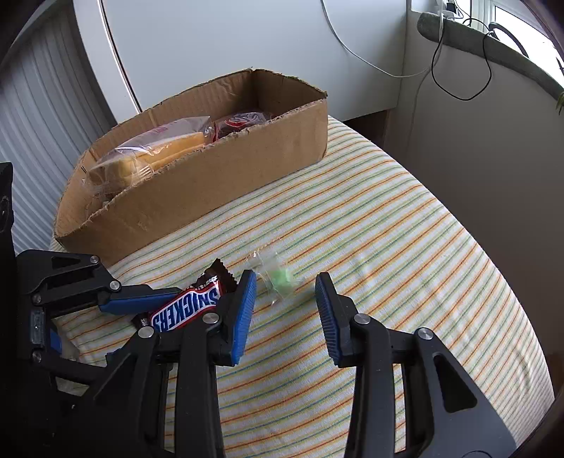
1. Hey, which is nearer the camera, the surface at (398, 62) or the green candy at (280, 278)?
green candy at (280, 278)
2. Tell me how far into the scene the surface at (273, 147) sits, measured from the camera. Answer in centimeters.
14.9
3. I want to know how far the surface at (172, 269) is from the camera. Answer in centimeters.
14.3
4. the depth at the surface at (384, 248), in centimeters?
13.5
5. What's the depth to the surface at (466, 254), in centimeters?
12.0
6. How far into the scene is the surface at (135, 93), counting from the camera, in centimeters?
22.4
7. camera to the surface at (138, 336) distance pls
Answer in centimeters.
6.1
8. How long would a straight line from the surface at (273, 147) to the green candy at (280, 278) be, in centimeters?
9.0
